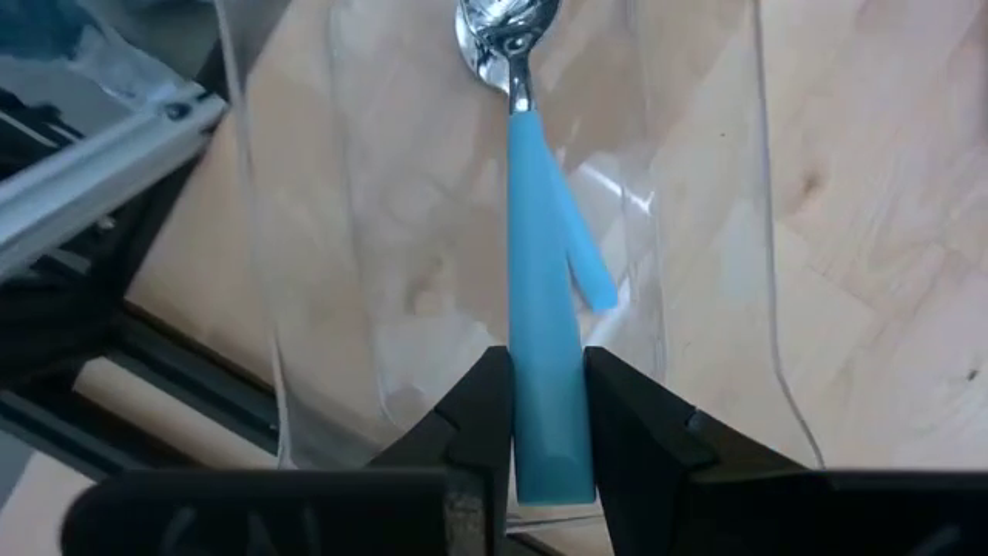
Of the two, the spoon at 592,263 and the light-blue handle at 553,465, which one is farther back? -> the spoon
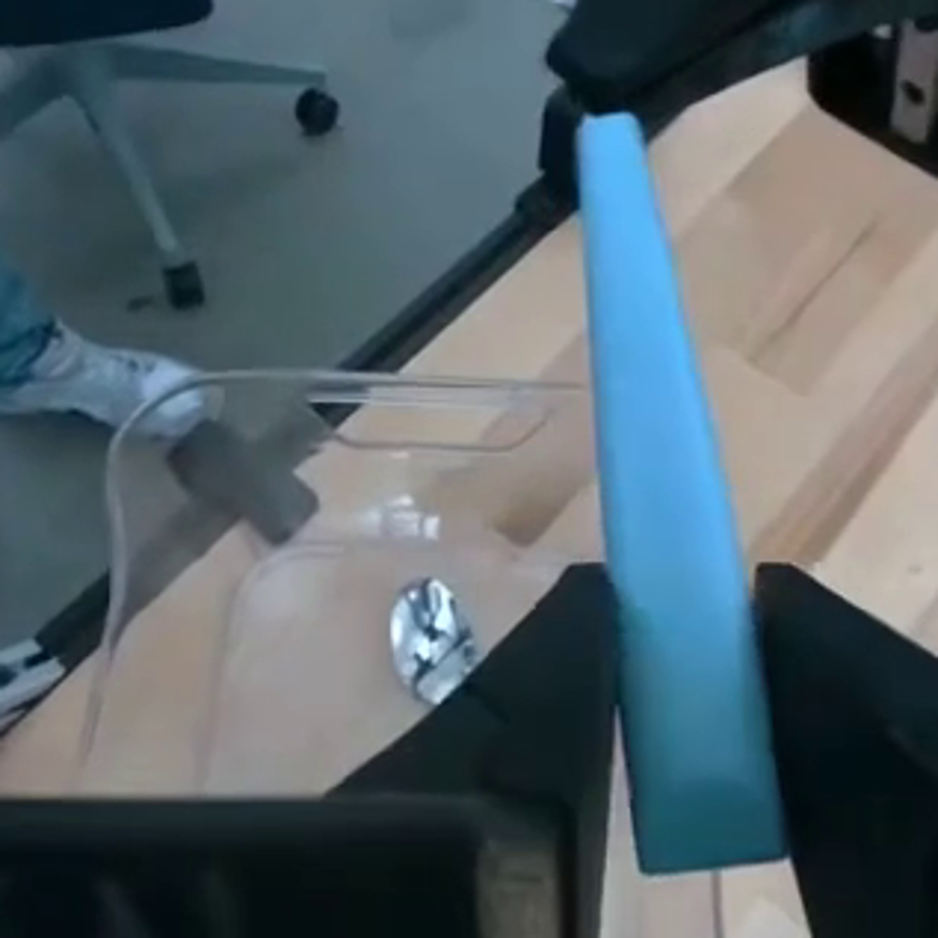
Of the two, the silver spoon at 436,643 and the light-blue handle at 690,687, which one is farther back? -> the silver spoon
